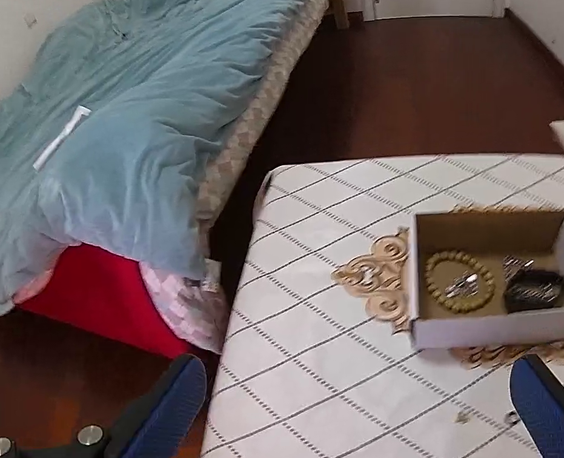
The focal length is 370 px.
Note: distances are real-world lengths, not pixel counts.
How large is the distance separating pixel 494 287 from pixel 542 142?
105.9 centimetres

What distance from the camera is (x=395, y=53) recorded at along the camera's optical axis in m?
1.719

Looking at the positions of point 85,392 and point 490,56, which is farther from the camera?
point 490,56

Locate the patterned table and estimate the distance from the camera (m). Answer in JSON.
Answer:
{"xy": [353, 412], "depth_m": 0.313}

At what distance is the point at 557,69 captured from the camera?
50.01 inches

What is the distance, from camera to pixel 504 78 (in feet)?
4.465

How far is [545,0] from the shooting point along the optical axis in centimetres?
121.8

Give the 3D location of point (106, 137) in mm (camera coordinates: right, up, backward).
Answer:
(-257, 130, -482)

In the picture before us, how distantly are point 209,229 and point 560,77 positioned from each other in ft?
5.443

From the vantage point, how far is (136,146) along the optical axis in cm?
47.7

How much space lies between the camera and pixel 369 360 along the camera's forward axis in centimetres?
34.2

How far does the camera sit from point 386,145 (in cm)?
123.8

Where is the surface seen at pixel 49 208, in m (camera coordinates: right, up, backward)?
(-0.336, 0.032, -0.457)

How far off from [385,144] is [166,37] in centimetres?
82.5

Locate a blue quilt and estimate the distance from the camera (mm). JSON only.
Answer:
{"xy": [111, 128], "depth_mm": 490}

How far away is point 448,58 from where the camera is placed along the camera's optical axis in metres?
1.577

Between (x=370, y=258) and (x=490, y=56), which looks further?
(x=490, y=56)

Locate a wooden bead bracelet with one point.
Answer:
(459, 282)

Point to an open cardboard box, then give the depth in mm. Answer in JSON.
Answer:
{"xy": [504, 329], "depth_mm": 275}

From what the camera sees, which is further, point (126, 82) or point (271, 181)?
point (126, 82)

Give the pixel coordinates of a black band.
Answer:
[535, 291]

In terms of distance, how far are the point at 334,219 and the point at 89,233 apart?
13.12 inches
